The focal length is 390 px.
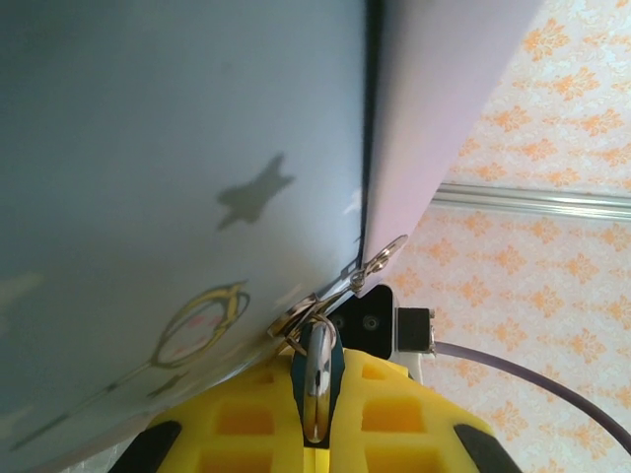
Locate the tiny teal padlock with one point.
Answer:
(336,367)

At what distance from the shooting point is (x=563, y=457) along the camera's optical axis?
0.597m

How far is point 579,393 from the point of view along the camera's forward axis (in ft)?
2.064

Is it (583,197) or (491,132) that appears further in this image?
(583,197)

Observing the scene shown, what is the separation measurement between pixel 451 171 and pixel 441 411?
76.2 centimetres

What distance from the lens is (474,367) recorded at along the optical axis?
673 millimetres

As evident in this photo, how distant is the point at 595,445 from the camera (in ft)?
1.958

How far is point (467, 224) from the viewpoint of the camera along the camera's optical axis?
78.5 cm

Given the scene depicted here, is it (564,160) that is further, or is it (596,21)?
(564,160)

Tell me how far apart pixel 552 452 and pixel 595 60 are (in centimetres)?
57.6

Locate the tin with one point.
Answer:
[176, 148]

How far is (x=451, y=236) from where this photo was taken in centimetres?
78.1

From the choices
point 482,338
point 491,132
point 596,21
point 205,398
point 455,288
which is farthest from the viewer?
point 455,288

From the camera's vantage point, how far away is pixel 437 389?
26.31 inches

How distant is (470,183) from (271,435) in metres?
0.810

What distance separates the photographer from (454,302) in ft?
2.382

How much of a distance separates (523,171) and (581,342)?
316 millimetres

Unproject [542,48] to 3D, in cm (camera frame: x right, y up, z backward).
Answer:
(29.9, 24.3, -49.4)

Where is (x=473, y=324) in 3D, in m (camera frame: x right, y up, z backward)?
(0.297, -0.159, -0.703)
